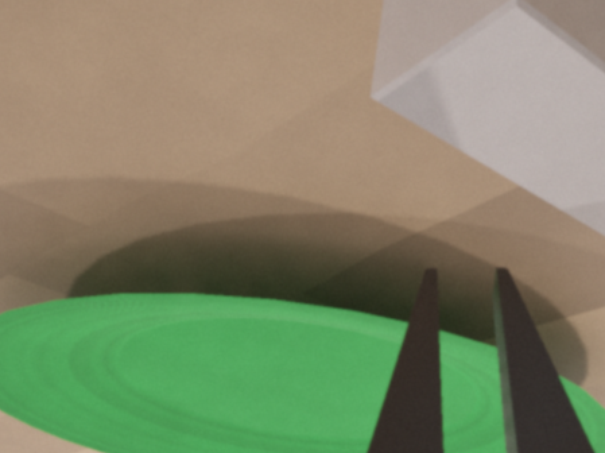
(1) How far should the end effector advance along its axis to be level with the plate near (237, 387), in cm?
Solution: 8.3 centimeters or so.
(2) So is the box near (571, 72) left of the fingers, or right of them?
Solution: Should be right.
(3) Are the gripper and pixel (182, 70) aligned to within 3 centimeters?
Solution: no
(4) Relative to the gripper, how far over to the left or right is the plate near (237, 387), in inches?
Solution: My estimate is 3.1 inches to the left.
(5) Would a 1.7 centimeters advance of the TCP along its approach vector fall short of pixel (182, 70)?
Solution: yes
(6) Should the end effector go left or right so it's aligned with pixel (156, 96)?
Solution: Looks like left.
